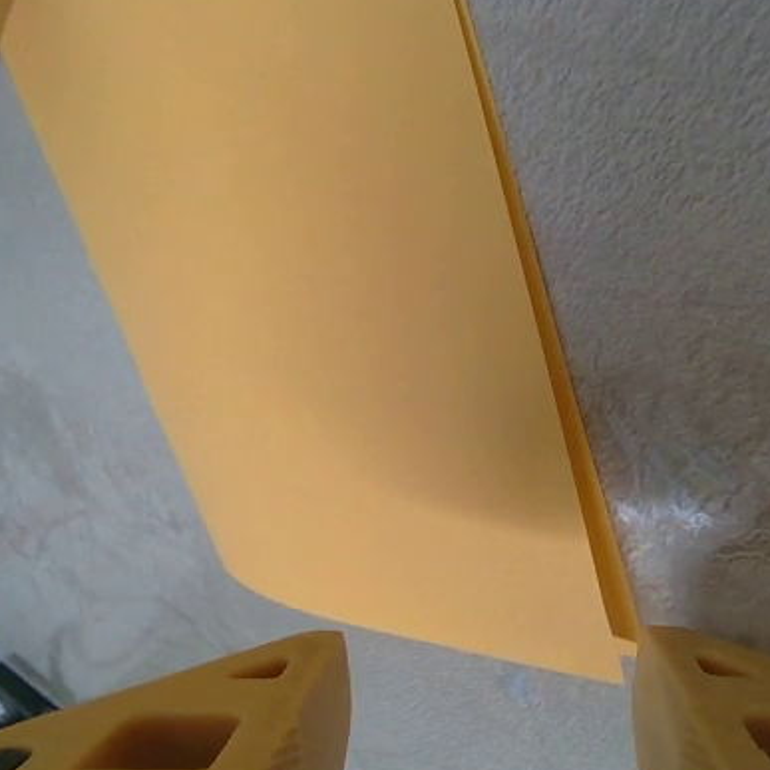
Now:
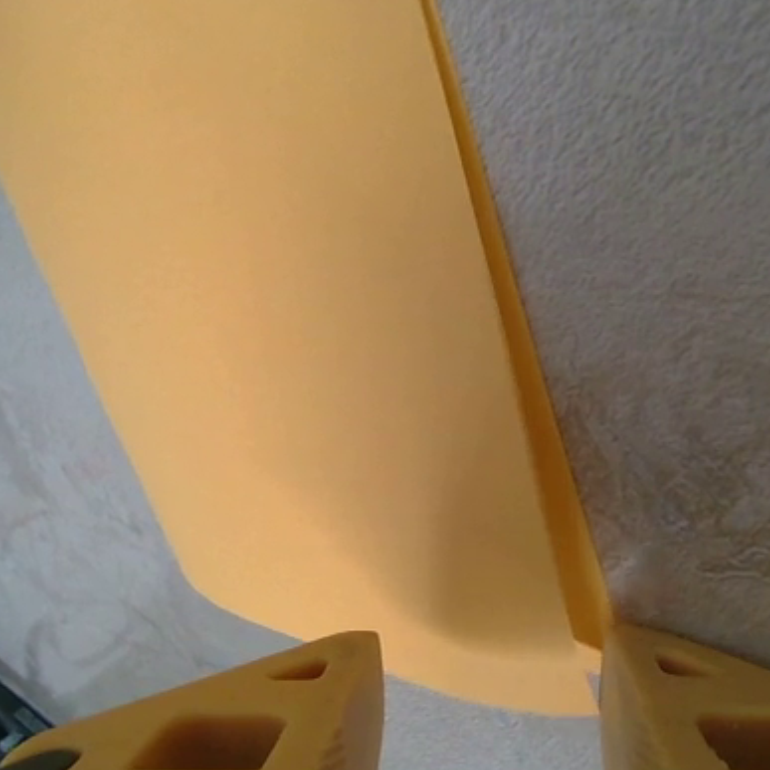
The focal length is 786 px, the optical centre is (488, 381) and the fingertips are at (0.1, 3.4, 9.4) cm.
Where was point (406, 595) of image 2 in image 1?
[446, 579]
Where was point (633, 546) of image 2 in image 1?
[650, 530]
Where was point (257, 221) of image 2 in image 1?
[309, 237]
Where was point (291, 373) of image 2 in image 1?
[335, 375]
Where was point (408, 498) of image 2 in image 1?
[443, 490]
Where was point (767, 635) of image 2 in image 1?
out of view
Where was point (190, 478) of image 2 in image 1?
[232, 476]
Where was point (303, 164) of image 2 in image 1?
[354, 185]
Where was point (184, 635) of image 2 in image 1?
[217, 629]
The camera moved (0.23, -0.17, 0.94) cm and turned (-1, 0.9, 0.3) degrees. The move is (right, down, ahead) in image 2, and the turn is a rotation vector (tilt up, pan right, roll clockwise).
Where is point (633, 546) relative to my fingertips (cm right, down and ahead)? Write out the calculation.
Same point in image 1: (650, 530)
Lens distortion: small
Without the rotation = (650, 530) rotated by (1, -0.9, -0.3) degrees = (637, 515)
Shift in y = 515 - 546 = -31 px
Pixels from centre = 515 - 381 = 134 px
Depth = (focal length · move down - pixels from centre · move ahead) / shift = (786 · (-0.17) - 134 · 0.94) / (-31) = (-133.62 - 125.96) / (-31) = -259.58 / (-31) = 8.4 cm
Right of the camera = (x - centre x) · depth / focal length = (633 - 488) · 8.4 / 786 = 1.5 cm
Down from the camera = (y - centre y) · depth / focal length = (546 - 381) · 8.4 / 786 = 1.8 cm
Offset = (right, down, depth) - fingertips = (1.5, 1.8, 8.4) - (0.1, 3.4, 9.4) = (1.4, -1.6, -1.0) cm
Between the fingers? no
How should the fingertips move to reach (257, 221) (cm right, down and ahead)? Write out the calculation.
Same point in image 1: (309, 237)
Lens distortion: small
Without the rotation = (309, 237) rotated by (1, -0.9, -0.3) degrees = (295, 223)
Shift in x = 295 - 257 = 38 px
Pixels from centre = 295 - 488 = -193 px
Depth = (focal length · move right - pixels from centre · move ahead) / shift = (786 · 0.23 - (-193) · 0.94) / 38 = (180.78 - (-181.42)) / 38 = 362.2 / 38 = 9.5 cm
Right of the camera = (x - centre x) · depth / focal length = (257 - 488) · 9.5 / 786 = -2.8 cm
Down from the camera = (y - centre y) · depth / focal length = (221 - 381) · 9.5 / 786 = -1.9 cm
Offset = (right, down, depth) - fingertips = (-2.8, -1.9, 9.5) - (0.1, 3.4, 9.4) = (-2.9, -5.3, 0.1) cm
Between the fingers? no
